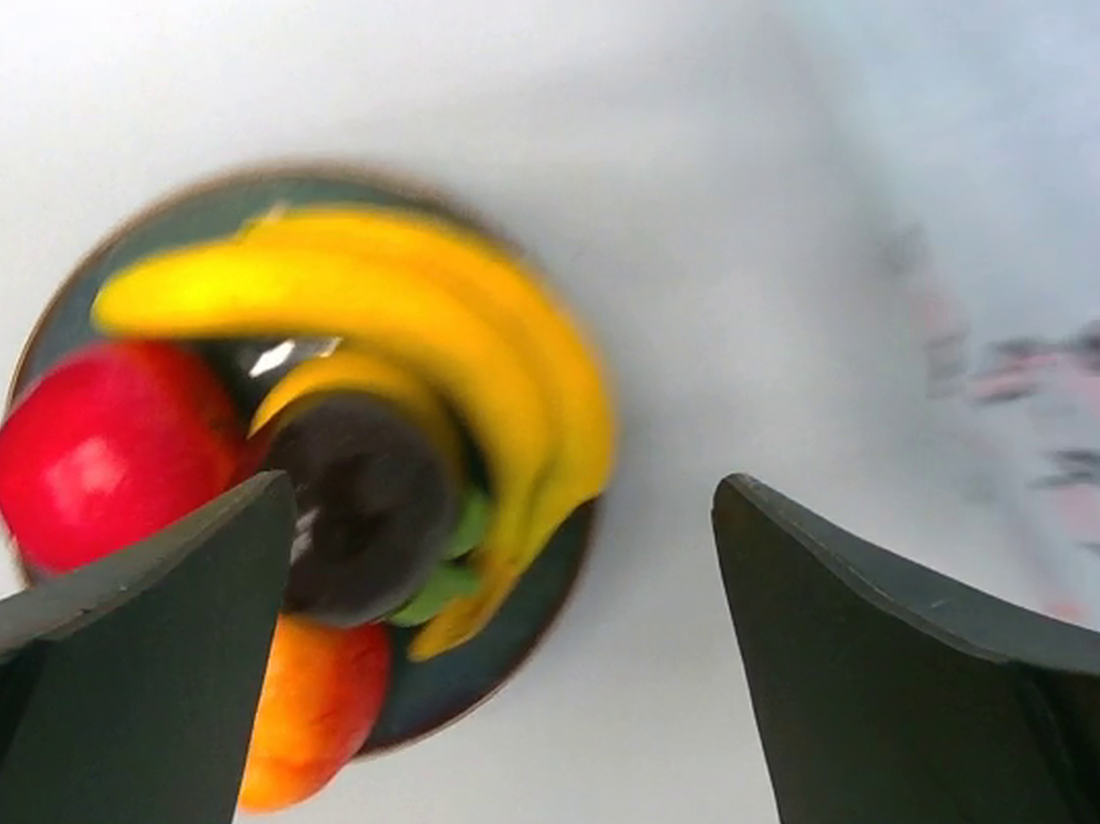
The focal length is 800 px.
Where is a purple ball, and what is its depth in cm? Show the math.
Location: (367, 497)
Edges: (353, 391), (381, 617)
Size in the image = sqrt((381 - 353)^2 + (617 - 391)^2) = 228 px
Real size ≈ 6.0 cm
Distance = focal length * real size / size in the image = 800 * 6.0 / 228 = 21.1 cm
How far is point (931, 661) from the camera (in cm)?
7.4
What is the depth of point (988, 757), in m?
0.065
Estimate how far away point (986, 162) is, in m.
0.331
